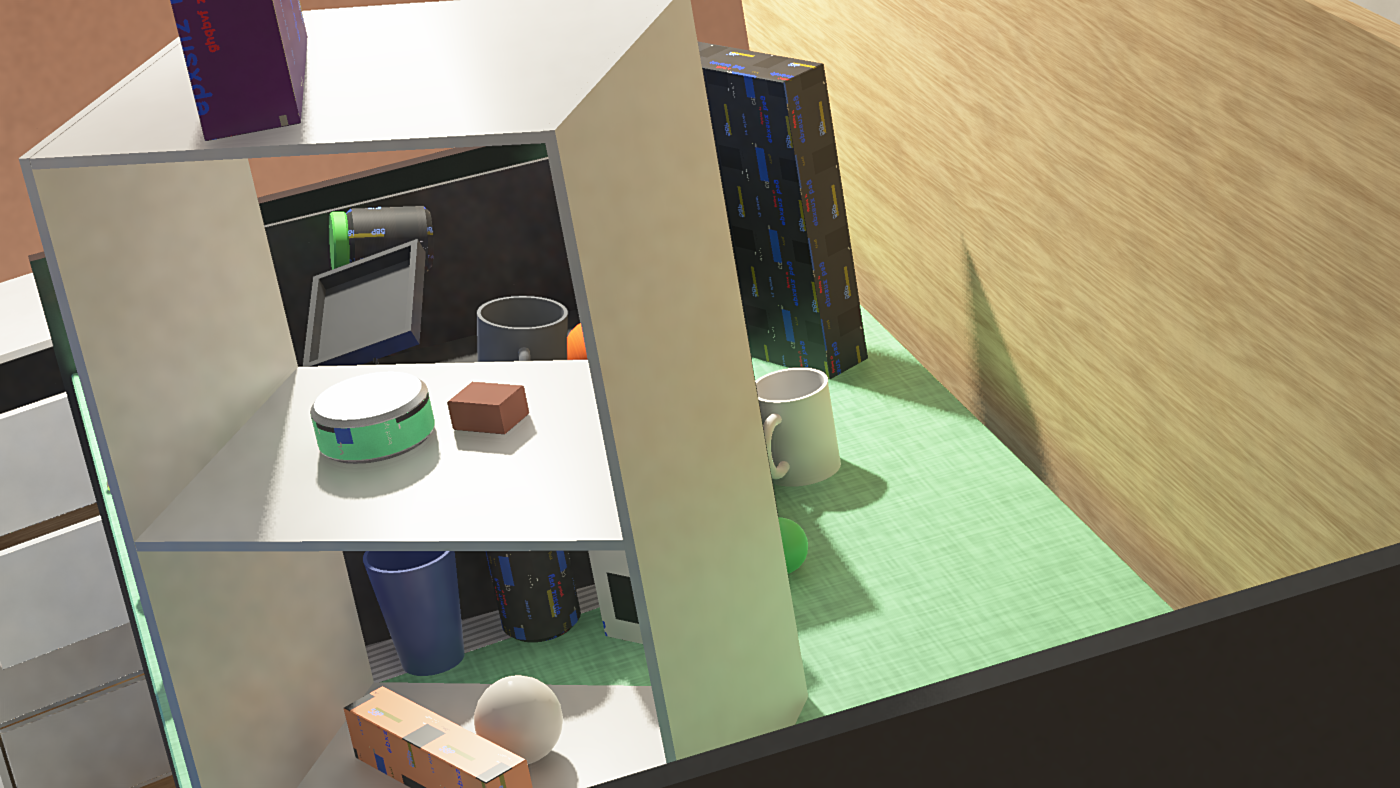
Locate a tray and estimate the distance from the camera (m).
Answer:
(366, 308), 2.741 m

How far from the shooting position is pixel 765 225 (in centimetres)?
270.8

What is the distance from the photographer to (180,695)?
6.652ft

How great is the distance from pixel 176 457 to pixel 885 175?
974 mm

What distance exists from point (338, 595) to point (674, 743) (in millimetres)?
445

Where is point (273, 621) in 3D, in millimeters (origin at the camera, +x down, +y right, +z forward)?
(171, -320, 2162)

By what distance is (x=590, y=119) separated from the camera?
179.4cm

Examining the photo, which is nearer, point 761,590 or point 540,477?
point 540,477

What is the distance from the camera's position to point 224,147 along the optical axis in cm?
181.2

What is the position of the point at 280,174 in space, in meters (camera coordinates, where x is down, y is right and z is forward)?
(-0.418, -0.800, 5.498)

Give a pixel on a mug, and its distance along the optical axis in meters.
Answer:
(798,426), 2.512 meters

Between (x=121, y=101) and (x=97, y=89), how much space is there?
11.267 ft

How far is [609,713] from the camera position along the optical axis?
2.218 metres

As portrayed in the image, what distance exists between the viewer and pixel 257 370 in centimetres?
214.6

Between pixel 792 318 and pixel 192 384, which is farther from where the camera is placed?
pixel 792 318

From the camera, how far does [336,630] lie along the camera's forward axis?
226.2 cm

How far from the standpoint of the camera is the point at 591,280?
70.49 inches

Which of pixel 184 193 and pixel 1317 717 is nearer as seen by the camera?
pixel 1317 717

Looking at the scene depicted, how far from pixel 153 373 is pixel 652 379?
36.5 cm
